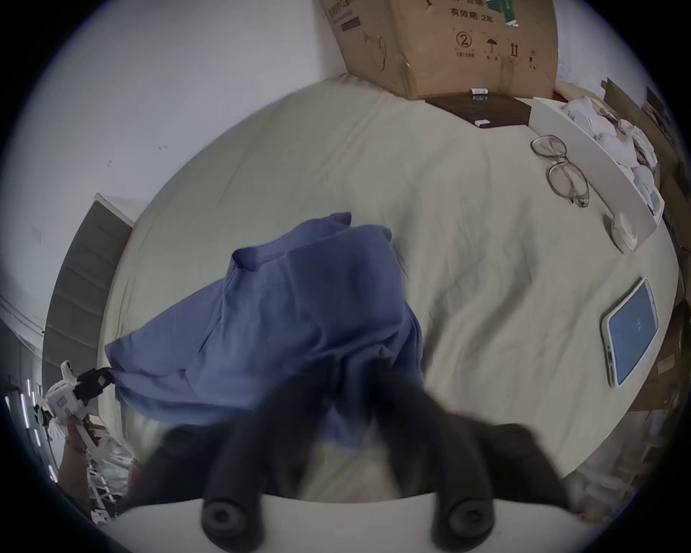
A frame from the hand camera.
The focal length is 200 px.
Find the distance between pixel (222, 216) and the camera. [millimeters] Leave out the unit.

287

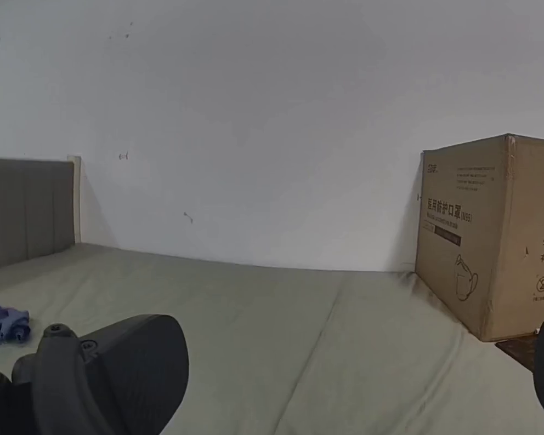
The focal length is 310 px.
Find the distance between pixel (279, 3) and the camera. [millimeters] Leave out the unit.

1106

